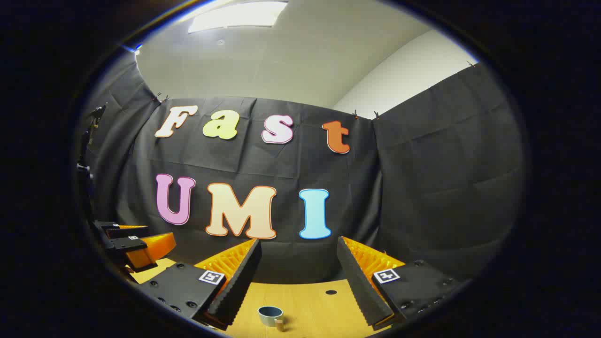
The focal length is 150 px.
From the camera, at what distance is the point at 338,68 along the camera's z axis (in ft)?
6.436

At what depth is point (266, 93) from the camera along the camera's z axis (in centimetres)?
257.6

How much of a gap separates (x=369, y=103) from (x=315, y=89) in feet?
4.348

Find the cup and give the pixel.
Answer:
(270, 315)

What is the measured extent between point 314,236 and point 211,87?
303.9 centimetres

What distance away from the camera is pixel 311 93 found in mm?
2726

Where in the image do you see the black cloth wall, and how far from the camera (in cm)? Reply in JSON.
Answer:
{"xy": [422, 188], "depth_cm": 70.4}

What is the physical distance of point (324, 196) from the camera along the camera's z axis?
0.865 metres

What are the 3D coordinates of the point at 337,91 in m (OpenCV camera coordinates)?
(0.757, -1.923, 2.648)

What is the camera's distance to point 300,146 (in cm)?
97.3

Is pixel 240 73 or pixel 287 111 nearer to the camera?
pixel 287 111

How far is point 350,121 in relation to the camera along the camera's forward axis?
4.224 feet

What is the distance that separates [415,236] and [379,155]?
815 millimetres

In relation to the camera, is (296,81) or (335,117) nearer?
(335,117)

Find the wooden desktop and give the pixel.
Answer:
(324,312)

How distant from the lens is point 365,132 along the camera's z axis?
128.8cm

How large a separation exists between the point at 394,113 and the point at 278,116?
3.515ft

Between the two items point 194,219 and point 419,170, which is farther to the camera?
point 419,170

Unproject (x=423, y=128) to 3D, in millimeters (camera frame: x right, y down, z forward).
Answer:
(910, -371, 788)

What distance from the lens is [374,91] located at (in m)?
1.712
